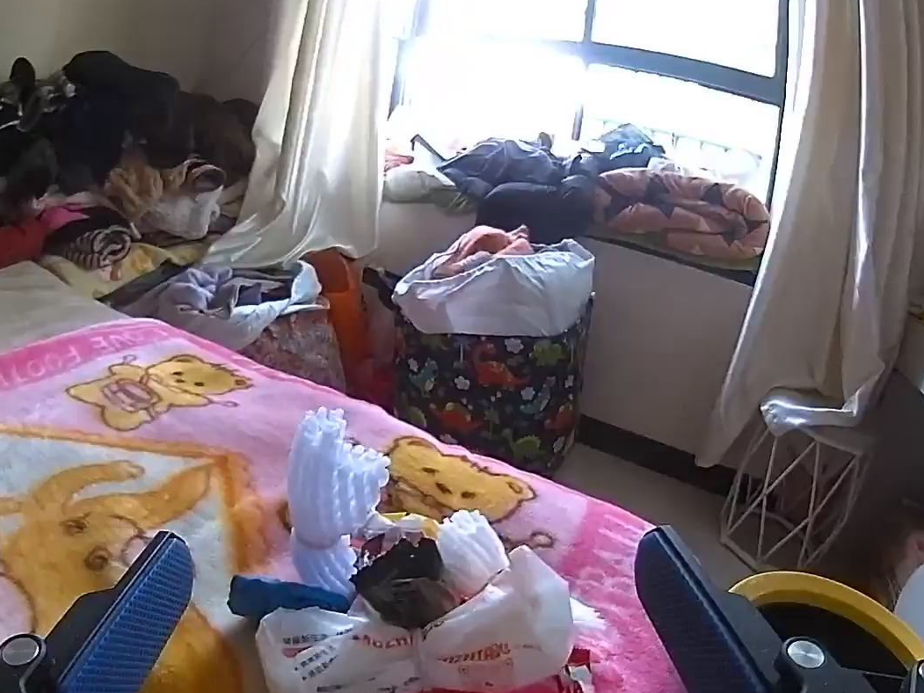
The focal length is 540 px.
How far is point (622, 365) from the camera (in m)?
1.547
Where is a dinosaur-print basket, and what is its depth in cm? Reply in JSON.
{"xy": [505, 398], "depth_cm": 130.5}
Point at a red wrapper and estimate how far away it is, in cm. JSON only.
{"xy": [574, 684], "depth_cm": 28.2}
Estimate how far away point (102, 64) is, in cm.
134.7
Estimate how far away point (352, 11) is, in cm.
151.6
